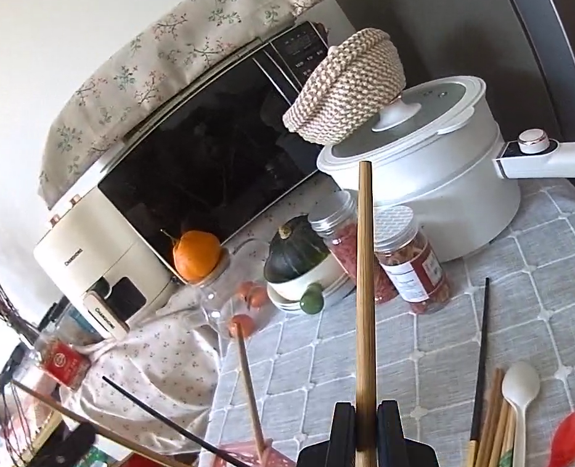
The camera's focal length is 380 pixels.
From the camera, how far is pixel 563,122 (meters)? 0.427 m
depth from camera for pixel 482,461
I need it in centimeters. 23.2 cm
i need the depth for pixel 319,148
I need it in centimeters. 66.3 cm
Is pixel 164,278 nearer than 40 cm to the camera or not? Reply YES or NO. NO
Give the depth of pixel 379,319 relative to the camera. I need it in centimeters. 45.5 cm
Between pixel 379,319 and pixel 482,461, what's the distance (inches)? 9.3 in
